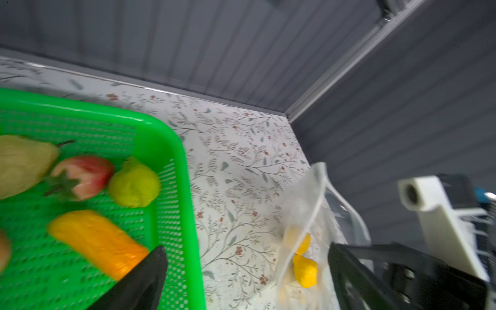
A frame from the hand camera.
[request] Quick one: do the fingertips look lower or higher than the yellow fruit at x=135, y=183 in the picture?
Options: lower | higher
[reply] lower
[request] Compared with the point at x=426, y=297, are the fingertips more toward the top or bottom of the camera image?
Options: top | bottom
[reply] top
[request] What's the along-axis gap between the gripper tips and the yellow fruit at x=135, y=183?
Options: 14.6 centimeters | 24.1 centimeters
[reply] 14.6 centimeters
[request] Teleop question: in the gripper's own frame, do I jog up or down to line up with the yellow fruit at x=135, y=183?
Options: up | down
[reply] down
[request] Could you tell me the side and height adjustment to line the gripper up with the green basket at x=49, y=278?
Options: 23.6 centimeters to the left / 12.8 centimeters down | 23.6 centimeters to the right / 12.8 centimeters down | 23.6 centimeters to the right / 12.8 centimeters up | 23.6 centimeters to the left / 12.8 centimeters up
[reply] 23.6 centimeters to the left / 12.8 centimeters down
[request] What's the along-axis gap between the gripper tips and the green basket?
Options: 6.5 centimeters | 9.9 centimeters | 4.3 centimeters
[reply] 6.5 centimeters
